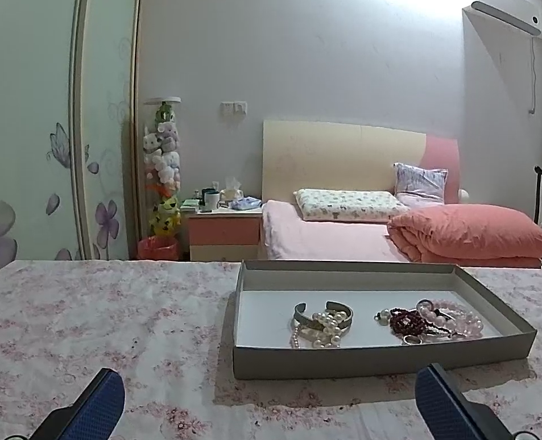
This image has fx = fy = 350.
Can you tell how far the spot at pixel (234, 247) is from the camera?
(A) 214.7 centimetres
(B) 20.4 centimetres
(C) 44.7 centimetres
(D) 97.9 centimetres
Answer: A
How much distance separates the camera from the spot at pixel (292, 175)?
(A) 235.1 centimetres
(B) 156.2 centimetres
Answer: A
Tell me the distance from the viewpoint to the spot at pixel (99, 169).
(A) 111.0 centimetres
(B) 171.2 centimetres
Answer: B
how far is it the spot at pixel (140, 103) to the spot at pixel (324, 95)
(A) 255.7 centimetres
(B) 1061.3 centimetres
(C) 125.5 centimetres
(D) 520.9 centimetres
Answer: C
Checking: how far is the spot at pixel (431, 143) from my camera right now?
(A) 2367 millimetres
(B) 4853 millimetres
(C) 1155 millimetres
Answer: A
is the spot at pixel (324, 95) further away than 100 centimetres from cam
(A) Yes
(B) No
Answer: A
